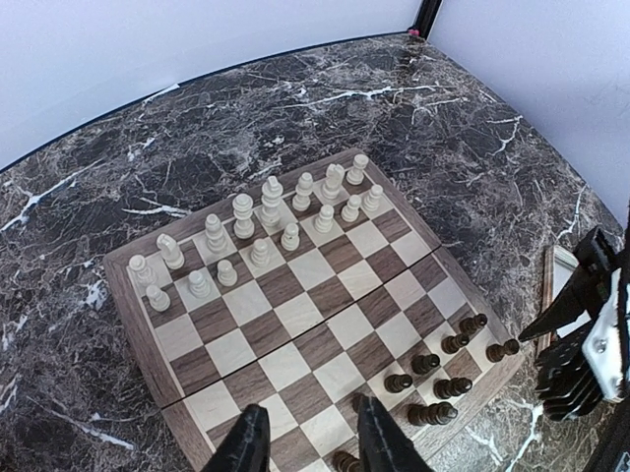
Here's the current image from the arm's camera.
Q1. I'd like to know the distance between the surface at [570, 187] and the surface at [244, 266].
A: 2.306 m B: 1.100 m C: 4.835 m D: 0.525 m
A1. D

Q2. Depth reading at the surface at [305, 421]?
A: 0.634 m B: 1.073 m C: 0.374 m D: 0.221 m
A2. D

Q3. What's the distance from my viewpoint to the surface at [341, 231]?
A: 0.149 m B: 0.073 m C: 0.306 m
A3. C

